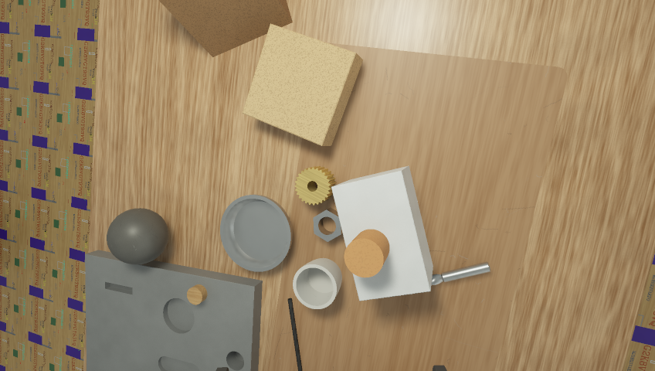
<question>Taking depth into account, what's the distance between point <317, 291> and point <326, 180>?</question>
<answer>110 millimeters</answer>
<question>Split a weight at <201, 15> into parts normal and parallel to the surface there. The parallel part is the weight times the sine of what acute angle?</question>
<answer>59°</answer>
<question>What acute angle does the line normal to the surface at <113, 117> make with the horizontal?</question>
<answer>90°</answer>
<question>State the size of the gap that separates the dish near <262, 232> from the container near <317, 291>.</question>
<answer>19 millimeters</answer>
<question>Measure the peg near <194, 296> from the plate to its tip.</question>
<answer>9 millimeters</answer>
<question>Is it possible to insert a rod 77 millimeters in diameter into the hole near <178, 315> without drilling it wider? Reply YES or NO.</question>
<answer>NO</answer>
